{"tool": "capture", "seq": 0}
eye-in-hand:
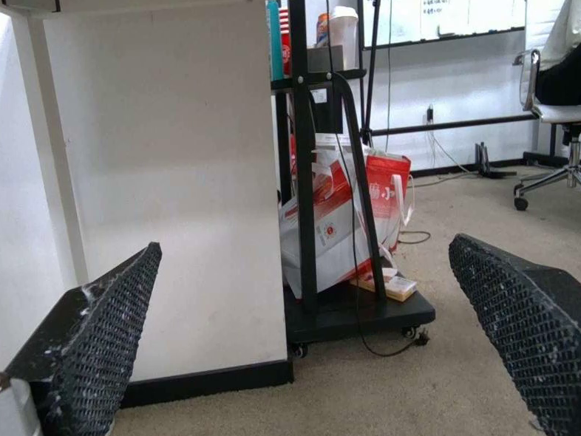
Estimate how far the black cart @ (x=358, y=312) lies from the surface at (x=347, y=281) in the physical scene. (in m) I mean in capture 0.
The black cart @ (x=358, y=312) lies at a distance from the surface at (x=347, y=281) of about 0.141 metres.

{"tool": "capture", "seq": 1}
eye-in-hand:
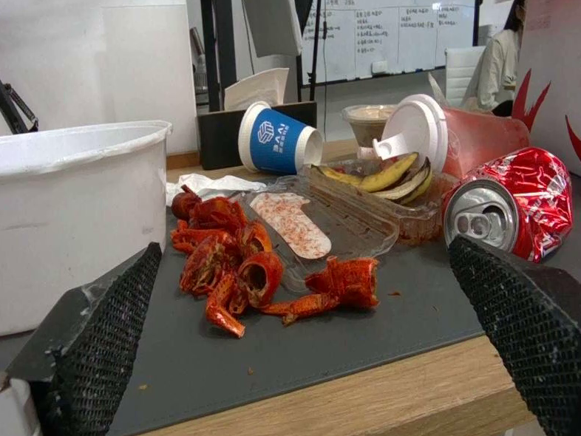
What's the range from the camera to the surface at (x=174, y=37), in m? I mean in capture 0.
Seen from the camera, the surface at (x=174, y=37) lies at a depth of 0.739 metres.

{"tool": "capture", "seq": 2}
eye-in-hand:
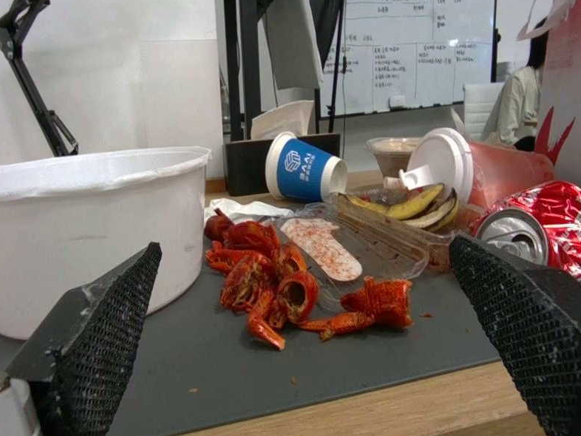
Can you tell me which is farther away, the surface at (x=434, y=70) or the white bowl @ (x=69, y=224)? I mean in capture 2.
Comparing the white bowl @ (x=69, y=224) and the surface at (x=434, y=70), the more distant object is the surface at (x=434, y=70).

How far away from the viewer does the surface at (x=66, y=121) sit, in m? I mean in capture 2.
Measured from the camera, the surface at (x=66, y=121) is 0.714 metres away.

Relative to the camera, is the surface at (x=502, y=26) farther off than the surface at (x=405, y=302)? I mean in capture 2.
yes

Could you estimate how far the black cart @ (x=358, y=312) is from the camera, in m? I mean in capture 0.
The image puts the black cart @ (x=358, y=312) at a depth of 1.009 metres.

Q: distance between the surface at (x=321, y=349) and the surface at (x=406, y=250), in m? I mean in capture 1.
The surface at (x=406, y=250) lies at a distance from the surface at (x=321, y=349) of about 0.132 metres.

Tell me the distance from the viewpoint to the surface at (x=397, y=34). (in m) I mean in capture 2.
By my estimate, the surface at (x=397, y=34) is 2.713 metres from the camera.

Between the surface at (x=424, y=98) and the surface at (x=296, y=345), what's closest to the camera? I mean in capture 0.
Depth-wise, of the surface at (x=424, y=98) and the surface at (x=296, y=345), the nearer is the surface at (x=296, y=345).

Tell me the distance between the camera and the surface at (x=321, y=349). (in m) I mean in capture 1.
The surface at (x=321, y=349) is at a depth of 0.203 metres.

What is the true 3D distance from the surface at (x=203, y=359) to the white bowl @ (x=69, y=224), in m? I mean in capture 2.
The surface at (x=203, y=359) and the white bowl @ (x=69, y=224) are 0.107 metres apart.

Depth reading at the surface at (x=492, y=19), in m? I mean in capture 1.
The depth of the surface at (x=492, y=19) is 2.956 metres.

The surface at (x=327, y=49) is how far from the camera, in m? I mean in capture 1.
The camera's distance to the surface at (x=327, y=49) comes out to 2.714 metres.

